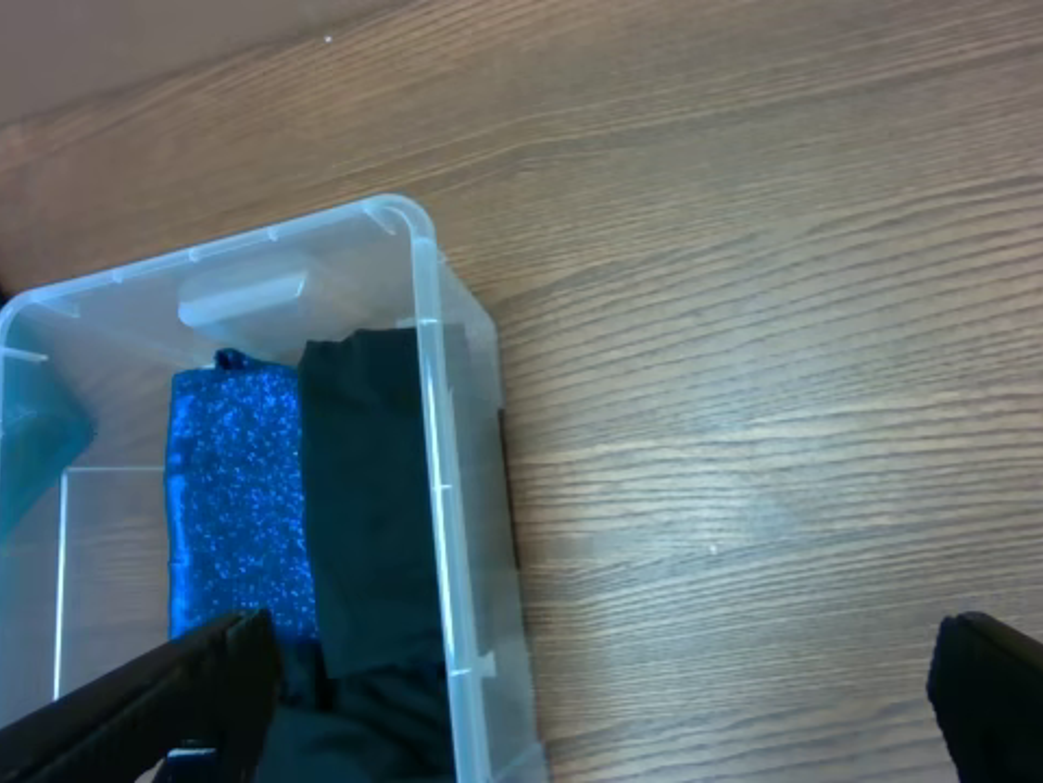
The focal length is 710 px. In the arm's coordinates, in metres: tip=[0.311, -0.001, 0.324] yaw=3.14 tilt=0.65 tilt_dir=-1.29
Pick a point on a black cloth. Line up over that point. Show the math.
Black cloth: at (361, 721)
Spot straight below the gripper: (726, 556)
Gap right in the image ≈ -0.198 m
Gap up in the image ≈ -0.089 m
Image right, in the arm's axes = (cos(yaw), sin(yaw)) = (cos(3.14), sin(3.14)) = (-1.000, 0.002)
Image up, in the arm's axes = (-sin(yaw), cos(yaw)) = (-0.002, -1.000)
Move = gap right × image right + gap up × image up = -0.198 × (-1.000, 0.002) + (-0.089) × (-0.002, -1.000) = (0.198, 0.089) m
Target = tip + move = (0.311, -0.001) + (0.198, 0.089) = (0.509, 0.088) m
Length of the move = √(0.198² + 0.089²) = 0.217 m
Lined up already (within 0.02 m)? 0.217 ≥ 0.02, so no
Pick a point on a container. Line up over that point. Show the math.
Container: at (322, 275)
Spot straight below the gripper: (726, 556)
Gap right in the image ≈ -0.219 m
Gap up in the image ≈ 0.158 m
Image right, in the arm's axes = (cos(yaw), sin(yaw)) = (cos(3.14), sin(3.14)) = (-1.000, 0.002)
Image up, in the arm's axes = (-sin(yaw), cos(yaw)) = (-0.002, -1.000)
Move = gap right × image right + gap up × image up = -0.219 × (-1.000, 0.002) + 0.158 × (-0.002, -1.000) = (0.219, -0.158) m
Target = tip + move = (0.311, -0.001) + (0.219, -0.158) = (0.530, -0.159) m
Length of the move = √(0.219² + (-0.158)²) = 0.270 m
Lined up already (within 0.02 m)? 0.270 ≥ 0.02, so no
